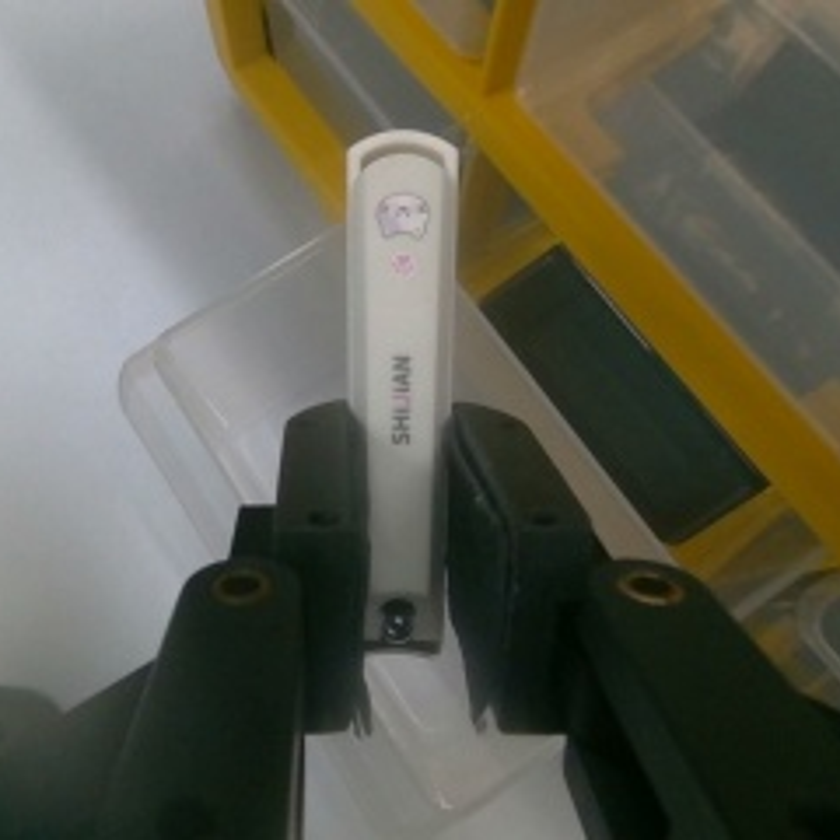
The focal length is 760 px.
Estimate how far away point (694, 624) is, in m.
0.064
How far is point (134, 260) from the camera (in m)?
0.295
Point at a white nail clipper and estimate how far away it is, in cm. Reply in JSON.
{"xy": [400, 162], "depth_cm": 8.4}
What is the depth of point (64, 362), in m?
0.284
